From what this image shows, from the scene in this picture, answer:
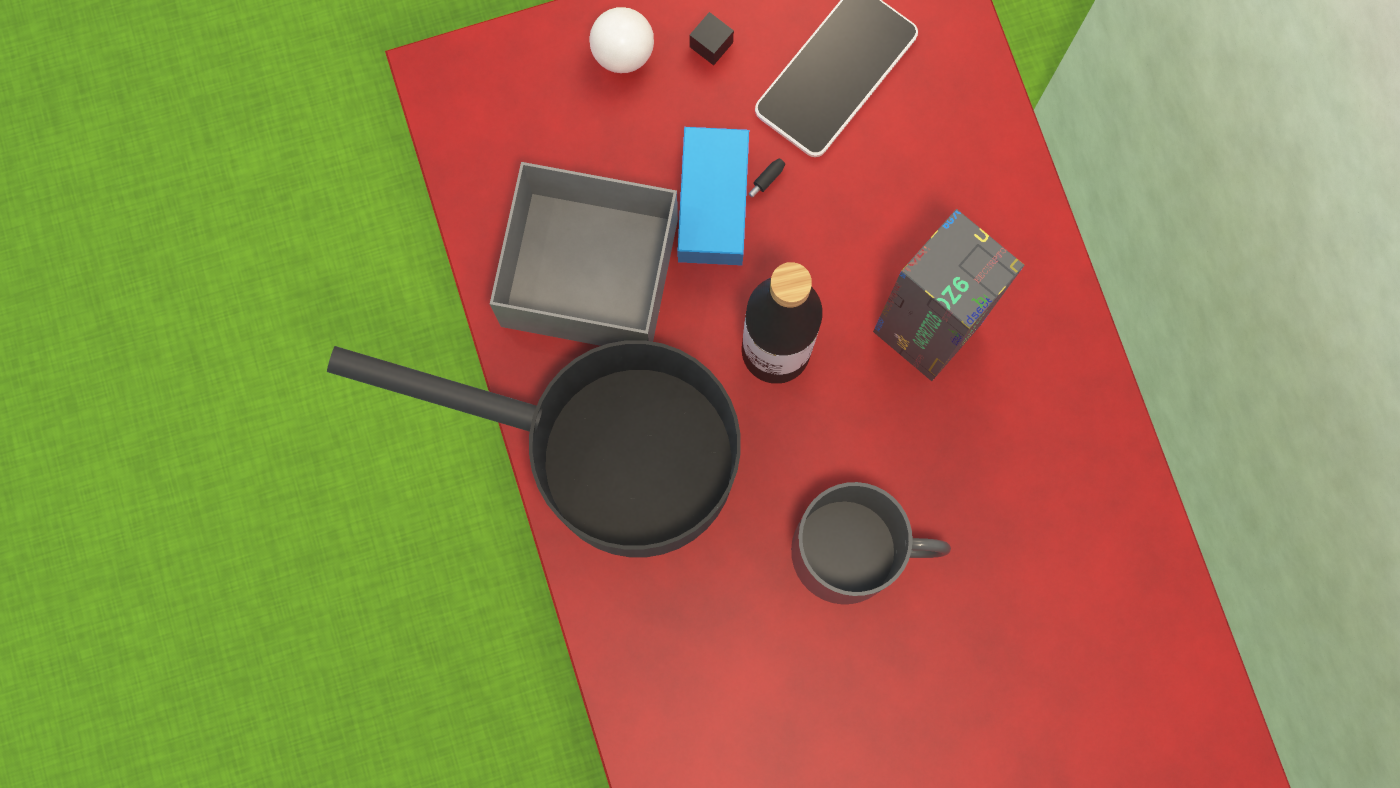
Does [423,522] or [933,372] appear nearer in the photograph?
[933,372]

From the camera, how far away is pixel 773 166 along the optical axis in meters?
1.47

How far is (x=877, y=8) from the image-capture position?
1505 millimetres

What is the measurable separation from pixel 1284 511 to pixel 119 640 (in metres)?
1.52

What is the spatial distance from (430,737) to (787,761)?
3.245 ft

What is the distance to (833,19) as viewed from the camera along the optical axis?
4.932ft

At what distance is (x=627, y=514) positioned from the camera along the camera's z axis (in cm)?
142.3

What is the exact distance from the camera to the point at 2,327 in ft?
7.76

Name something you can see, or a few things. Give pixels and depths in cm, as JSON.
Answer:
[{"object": "ball", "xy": [621, 40], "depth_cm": 145.0}, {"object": "mug", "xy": [855, 543], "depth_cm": 141.9}]

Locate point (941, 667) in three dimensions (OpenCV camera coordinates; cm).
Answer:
(20.2, 22.9, 140.3)

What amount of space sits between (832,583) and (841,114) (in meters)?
0.41

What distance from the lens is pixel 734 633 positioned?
1408 millimetres

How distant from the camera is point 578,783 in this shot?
2.25 metres

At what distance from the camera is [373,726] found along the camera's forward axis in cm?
226.4

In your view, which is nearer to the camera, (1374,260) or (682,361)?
(682,361)

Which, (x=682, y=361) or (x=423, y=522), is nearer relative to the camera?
(x=682, y=361)

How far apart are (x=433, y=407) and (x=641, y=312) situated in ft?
3.12

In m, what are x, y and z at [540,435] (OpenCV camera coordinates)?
(-0.132, 0.034, 1.385)
